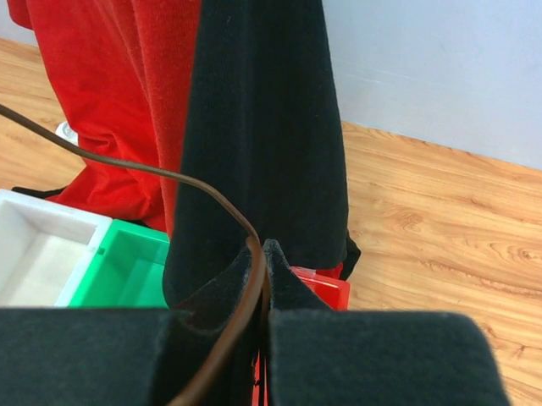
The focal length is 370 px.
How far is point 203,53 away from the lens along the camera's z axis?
0.334 feet

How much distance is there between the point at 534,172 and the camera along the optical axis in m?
0.537

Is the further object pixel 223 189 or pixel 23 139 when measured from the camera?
pixel 23 139

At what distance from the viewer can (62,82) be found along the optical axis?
1.403ft

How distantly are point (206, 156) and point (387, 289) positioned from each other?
367 mm

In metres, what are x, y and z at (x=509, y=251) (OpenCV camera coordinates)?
(0.313, 0.064, 0.468)

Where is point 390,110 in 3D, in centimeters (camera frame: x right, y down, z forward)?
(17.2, -13.3, 51.6)

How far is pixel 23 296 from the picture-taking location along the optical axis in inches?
15.44

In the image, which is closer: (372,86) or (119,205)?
(119,205)

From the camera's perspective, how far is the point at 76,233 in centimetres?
39.3

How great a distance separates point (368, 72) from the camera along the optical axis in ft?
1.553

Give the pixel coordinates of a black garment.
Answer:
(262, 127)

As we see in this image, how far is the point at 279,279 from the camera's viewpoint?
9.8 cm

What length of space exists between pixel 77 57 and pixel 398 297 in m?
0.463

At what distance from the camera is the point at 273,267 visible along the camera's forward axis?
0.108m

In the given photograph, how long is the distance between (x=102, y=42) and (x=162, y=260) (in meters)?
0.246

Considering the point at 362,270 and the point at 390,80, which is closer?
the point at 362,270

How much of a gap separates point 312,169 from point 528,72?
40.9 cm
